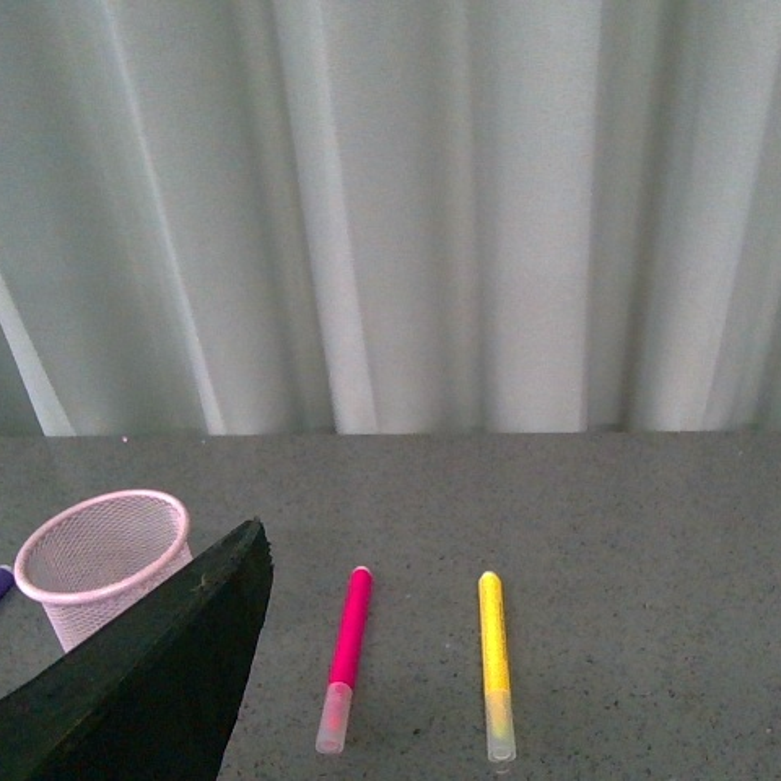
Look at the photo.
**Question:** From the wrist camera's view, if the gripper slides left, is it moving away from or toward the pink pen at pixel (344, 650)?
**Answer:** Toward

**Question:** If we want the yellow marker at pixel (495, 659) and the pink pen at pixel (344, 650) less likely to touch, which way should the pink pen at pixel (344, 650) be nudged sideways in the picture, left or right?
**Answer:** Left

